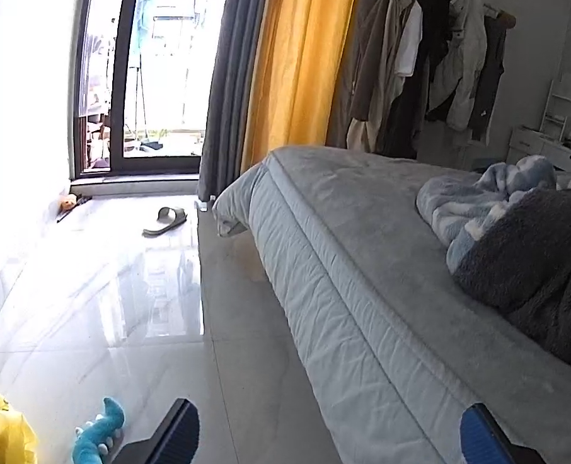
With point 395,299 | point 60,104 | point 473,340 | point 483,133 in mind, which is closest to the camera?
point 473,340

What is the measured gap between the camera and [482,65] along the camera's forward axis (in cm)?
175.6

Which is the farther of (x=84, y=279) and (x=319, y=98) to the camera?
(x=319, y=98)

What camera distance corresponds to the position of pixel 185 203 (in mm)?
1875

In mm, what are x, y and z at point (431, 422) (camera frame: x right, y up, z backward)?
(143, -185, -329)

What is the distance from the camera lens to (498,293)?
409 millimetres

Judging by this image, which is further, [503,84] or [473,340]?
[503,84]

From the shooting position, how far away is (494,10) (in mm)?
1776

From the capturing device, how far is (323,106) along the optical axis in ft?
6.115

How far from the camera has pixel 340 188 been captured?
793 millimetres

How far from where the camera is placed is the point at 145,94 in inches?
77.30

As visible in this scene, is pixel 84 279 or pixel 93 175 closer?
pixel 84 279

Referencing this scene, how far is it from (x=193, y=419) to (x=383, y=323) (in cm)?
38.7

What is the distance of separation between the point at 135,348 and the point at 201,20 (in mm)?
1733

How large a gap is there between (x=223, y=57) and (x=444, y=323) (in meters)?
1.582

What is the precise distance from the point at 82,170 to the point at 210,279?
128.4 centimetres

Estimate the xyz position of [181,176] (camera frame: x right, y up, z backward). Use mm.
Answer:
(-564, 314, -2044)

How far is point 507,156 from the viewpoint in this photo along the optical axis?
2.318m

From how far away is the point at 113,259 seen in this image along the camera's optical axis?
1312 millimetres

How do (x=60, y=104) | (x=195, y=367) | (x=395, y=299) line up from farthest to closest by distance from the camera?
(x=60, y=104) → (x=195, y=367) → (x=395, y=299)

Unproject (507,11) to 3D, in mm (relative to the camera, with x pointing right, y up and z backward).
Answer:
(1337, 1515, -1908)

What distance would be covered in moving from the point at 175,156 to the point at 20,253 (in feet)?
3.578

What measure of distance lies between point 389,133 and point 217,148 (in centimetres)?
80.7
